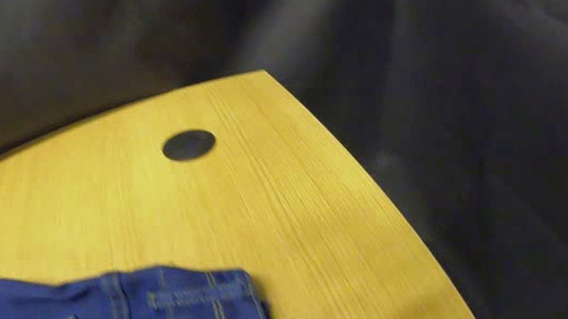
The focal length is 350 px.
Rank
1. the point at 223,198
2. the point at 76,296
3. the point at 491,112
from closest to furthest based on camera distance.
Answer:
the point at 76,296 → the point at 223,198 → the point at 491,112

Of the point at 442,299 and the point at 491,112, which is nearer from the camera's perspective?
the point at 442,299

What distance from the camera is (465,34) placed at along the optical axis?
40.5 cm

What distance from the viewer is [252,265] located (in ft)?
0.681

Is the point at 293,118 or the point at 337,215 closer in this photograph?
the point at 337,215

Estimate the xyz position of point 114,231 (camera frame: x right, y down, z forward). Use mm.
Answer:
(-127, 57, 231)

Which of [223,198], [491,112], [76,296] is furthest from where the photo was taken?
[491,112]

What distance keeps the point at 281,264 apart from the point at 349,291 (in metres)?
0.047

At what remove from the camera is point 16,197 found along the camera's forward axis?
267mm

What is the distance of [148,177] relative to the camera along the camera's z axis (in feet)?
0.924

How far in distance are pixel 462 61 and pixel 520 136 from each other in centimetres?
13.9

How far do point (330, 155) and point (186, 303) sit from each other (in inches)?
7.32

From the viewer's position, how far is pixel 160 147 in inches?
12.53

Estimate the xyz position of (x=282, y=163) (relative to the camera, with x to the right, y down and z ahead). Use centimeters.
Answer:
(-0.1, 0.4, 29.0)

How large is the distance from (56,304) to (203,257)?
0.112 metres

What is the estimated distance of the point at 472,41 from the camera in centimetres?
40.1

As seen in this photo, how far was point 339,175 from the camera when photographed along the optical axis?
0.914 ft

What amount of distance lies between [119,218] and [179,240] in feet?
0.189

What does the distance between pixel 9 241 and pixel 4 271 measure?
35 millimetres

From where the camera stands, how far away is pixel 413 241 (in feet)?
0.740

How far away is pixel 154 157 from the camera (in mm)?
306

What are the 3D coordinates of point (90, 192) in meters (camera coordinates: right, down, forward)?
(-0.167, 0.026, 0.267)

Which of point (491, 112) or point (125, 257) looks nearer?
point (125, 257)
